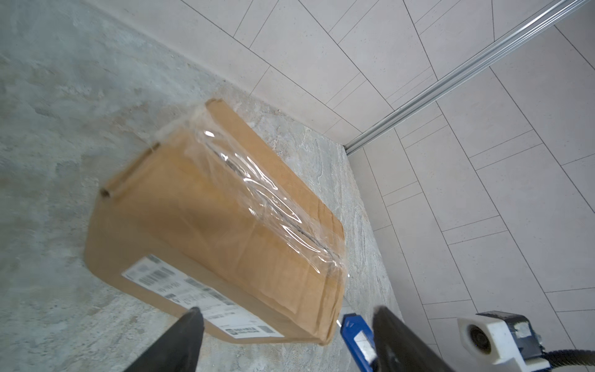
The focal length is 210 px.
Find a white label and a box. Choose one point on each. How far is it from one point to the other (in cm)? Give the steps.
White label: pixel (156, 275), depth ~ 15.6 cm
Box: pixel (213, 233), depth ~ 13.9 cm
Difference across the image ~ 5.9 cm
Depth difference = 15.6 - 13.9 = 1.7 cm
Straight-line distance = sqrt(difference across the image**2 + depth difference**2) = sqrt(5.9**2 + 1.7**2) = 6.1 cm
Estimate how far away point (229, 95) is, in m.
0.446
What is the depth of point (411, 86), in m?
0.632
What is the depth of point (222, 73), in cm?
47.0
